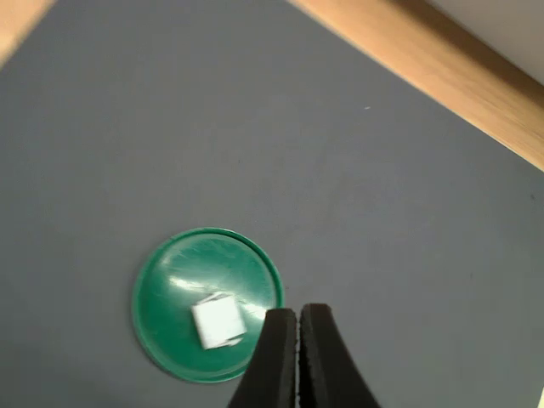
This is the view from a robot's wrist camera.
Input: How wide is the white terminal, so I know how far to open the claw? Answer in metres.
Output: Roughly 0.026 m
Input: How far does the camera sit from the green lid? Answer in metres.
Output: Roughly 0.289 m
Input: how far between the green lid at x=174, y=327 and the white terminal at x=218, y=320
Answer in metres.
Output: Roughly 0.025 m
